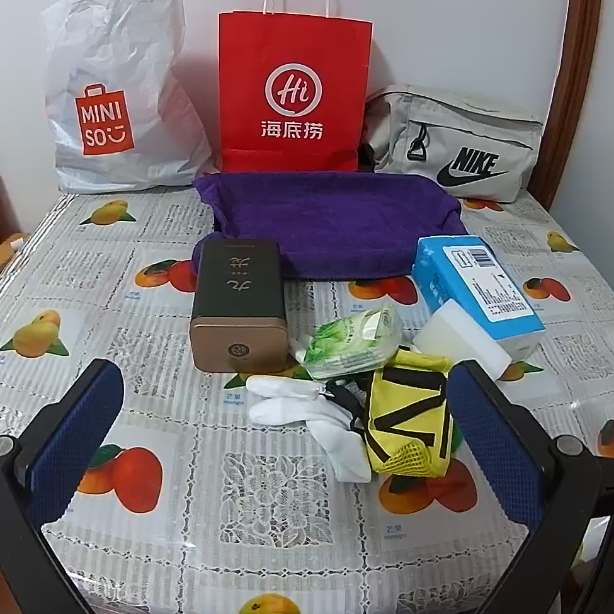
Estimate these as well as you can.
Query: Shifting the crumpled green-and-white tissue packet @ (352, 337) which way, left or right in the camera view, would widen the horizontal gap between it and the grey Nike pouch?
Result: left
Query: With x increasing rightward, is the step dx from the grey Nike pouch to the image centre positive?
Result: no
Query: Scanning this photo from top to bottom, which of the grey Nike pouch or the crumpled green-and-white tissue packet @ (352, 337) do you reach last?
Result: the crumpled green-and-white tissue packet
